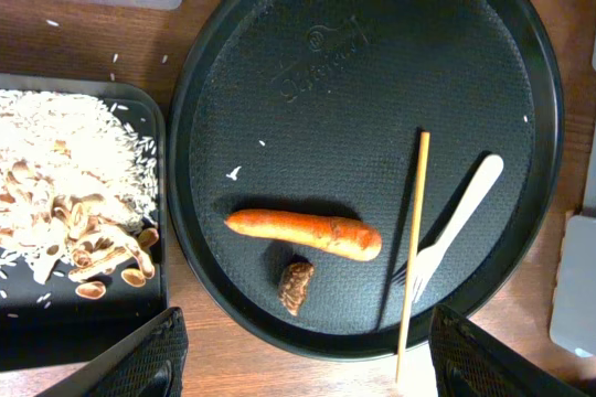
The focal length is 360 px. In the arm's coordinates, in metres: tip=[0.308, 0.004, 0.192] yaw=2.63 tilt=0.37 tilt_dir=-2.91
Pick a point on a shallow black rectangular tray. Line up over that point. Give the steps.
Shallow black rectangular tray: at (61, 334)
Going straight down, the gripper lands at: (240, 190)
Offset right in the picture: about -0.135 m
Offset up in the picture: about -0.102 m
Picture right, in the arm's axes = (cos(yaw), sin(yaw)) = (cos(2.63), sin(2.63)) = (-0.872, 0.490)
Picture up, in the arm's axes = (-sin(yaw), cos(yaw)) = (-0.490, -0.872)
Move = offset right * picture right + offset up * picture up = -0.135 * (-0.872, 0.490) + (-0.102) * (-0.490, -0.872) = (0.168, 0.023) m
New position = tip + move = (0.308, 0.004) + (0.168, 0.023) = (0.476, 0.027) m
Length of the move = sqrt(0.168^2 + 0.023^2) = 0.170 m
Lined up before moving (within 0.02 m)? 0.170 >= 0.02, so no
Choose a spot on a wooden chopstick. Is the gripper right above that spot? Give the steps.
Wooden chopstick: at (424, 133)
Going straight down, the gripper lands at: (240, 190)
Offset right in the picture: about 0.161 m
Offset up in the picture: about 0.044 m
Picture right, in the arm's axes = (cos(yaw), sin(yaw)) = (cos(2.63), sin(2.63)) = (-0.872, 0.490)
Picture up, in the arm's axes = (-sin(yaw), cos(yaw)) = (-0.490, -0.872)
Move = offset right * picture right + offset up * picture up = 0.161 * (-0.872, 0.490) + 0.044 * (-0.490, -0.872) = (-0.162, 0.041) m
New position = tip + move = (0.308, 0.004) + (-0.162, 0.041) = (0.146, 0.045) m
Length of the move = sqrt((-0.162)^2 + 0.041^2) = 0.167 m
Lined up (within 0.02 m)? 0.167 >= 0.02, so no
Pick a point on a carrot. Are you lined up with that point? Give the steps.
Carrot: at (346, 237)
Going straight down, the gripper lands at: (240, 190)
Offset right in the picture: about 0.081 m
Offset up in the picture: about -0.037 m
Picture right, in the arm's axes = (cos(yaw), sin(yaw)) = (cos(2.63), sin(2.63)) = (-0.872, 0.490)
Picture up, in the arm's axes = (-sin(yaw), cos(yaw)) = (-0.490, -0.872)
Move = offset right * picture right + offset up * picture up = 0.081 * (-0.872, 0.490) + (-0.037) * (-0.490, -0.872) = (-0.053, 0.072) m
New position = tip + move = (0.308, 0.004) + (-0.053, 0.072) = (0.255, 0.076) m
Length of the move = sqrt((-0.053)^2 + 0.072^2) = 0.089 m
Lined up (within 0.02 m)? 0.089 >= 0.02, so no
